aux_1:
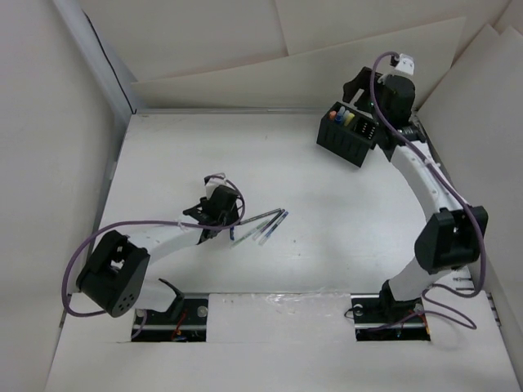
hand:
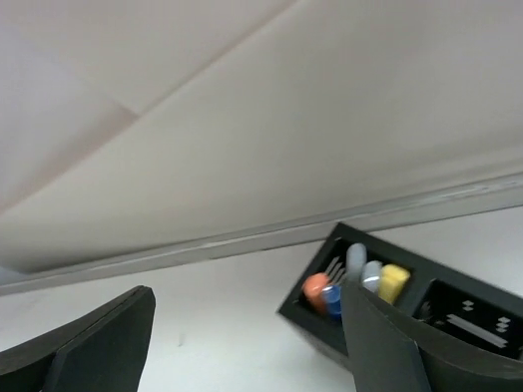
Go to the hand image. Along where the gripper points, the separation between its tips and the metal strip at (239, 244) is 295 mm.
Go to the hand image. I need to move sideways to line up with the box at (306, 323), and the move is 46 mm right.
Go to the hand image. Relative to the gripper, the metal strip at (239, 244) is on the left.
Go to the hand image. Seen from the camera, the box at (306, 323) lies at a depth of 339 mm.
